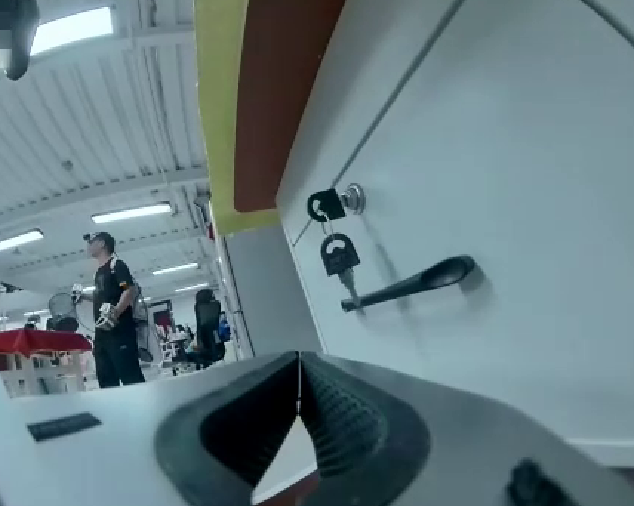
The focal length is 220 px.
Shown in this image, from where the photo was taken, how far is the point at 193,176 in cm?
281.3

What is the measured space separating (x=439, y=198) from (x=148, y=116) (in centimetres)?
289.5

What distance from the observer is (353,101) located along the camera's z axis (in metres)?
0.13

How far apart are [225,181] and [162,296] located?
18.091 ft

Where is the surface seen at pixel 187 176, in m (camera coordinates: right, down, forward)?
(-1.830, -1.082, 2.778)

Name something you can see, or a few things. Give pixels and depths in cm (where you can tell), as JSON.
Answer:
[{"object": "black handle", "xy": [414, 284], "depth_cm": 10.0}, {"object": "key", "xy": [338, 255], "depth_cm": 13.7}, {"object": "person", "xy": [114, 311]}]

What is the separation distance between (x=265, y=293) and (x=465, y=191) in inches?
58.32

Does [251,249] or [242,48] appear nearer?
[242,48]

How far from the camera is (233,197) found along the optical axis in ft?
0.91

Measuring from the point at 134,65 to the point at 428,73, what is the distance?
2566 millimetres

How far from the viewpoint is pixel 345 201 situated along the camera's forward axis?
15.2 centimetres

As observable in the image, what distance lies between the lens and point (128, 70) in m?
1.24

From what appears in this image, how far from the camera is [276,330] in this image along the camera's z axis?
1.42 m

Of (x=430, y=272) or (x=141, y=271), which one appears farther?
(x=141, y=271)

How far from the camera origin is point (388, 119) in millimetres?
107

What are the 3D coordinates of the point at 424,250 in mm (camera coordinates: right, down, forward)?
(56, -1, 111)

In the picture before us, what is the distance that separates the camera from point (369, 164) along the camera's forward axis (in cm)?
13.1

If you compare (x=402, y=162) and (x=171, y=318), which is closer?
(x=402, y=162)
